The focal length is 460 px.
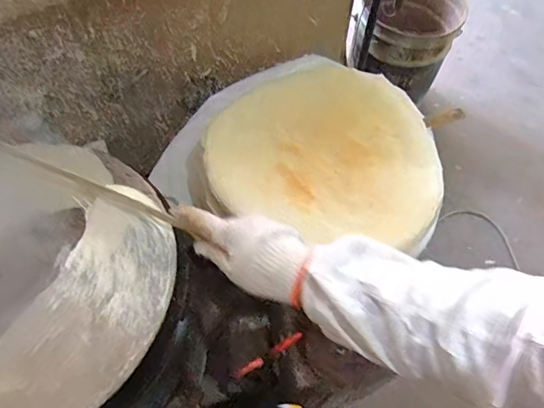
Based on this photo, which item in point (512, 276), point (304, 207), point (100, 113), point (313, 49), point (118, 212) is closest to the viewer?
point (512, 276)

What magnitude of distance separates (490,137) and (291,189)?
3.619 ft

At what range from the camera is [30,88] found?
2.715 feet

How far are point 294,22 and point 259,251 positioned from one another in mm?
681

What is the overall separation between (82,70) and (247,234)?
1.822ft

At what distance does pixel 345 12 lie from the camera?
1.02 meters

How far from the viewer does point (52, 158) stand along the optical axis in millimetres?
620

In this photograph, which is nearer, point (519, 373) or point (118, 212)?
point (519, 373)

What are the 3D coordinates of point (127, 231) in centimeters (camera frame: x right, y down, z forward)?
(-17.7, 3.4, 56.2)

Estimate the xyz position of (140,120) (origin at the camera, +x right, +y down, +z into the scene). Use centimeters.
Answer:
(-29.6, -18.8, 103.3)

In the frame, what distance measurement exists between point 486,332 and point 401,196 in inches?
15.02

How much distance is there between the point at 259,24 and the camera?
3.090 ft

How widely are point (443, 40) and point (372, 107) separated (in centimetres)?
56.1

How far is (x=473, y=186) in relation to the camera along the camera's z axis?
1440mm

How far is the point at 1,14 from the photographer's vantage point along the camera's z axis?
65.2 cm

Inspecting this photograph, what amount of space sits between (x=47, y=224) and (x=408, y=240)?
1.619 feet

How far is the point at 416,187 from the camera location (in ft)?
2.42

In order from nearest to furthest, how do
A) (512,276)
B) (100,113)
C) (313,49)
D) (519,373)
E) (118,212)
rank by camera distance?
1. (519,373)
2. (512,276)
3. (118,212)
4. (100,113)
5. (313,49)

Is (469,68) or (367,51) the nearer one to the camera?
(367,51)

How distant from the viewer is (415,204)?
715mm

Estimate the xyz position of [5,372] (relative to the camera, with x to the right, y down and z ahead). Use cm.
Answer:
(-27.6, 17.4, 47.4)

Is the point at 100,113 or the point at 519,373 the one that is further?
the point at 100,113

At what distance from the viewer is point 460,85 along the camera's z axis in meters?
1.67
